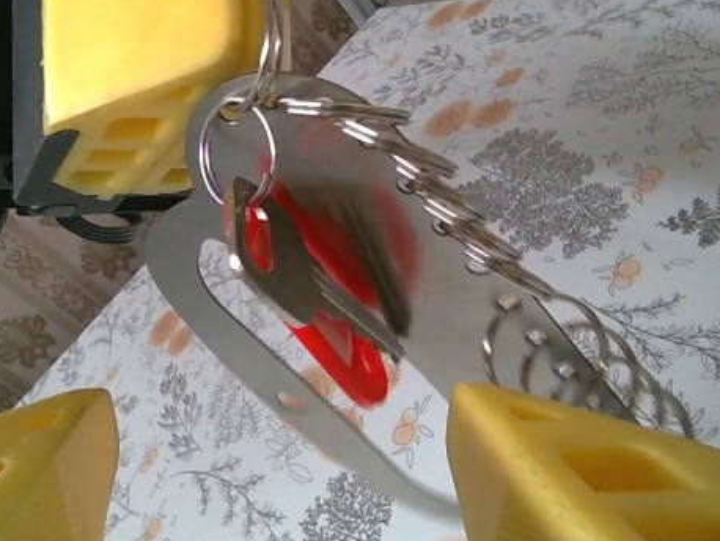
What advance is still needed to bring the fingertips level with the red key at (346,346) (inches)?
0.7 in more.
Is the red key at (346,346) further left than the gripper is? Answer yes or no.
No
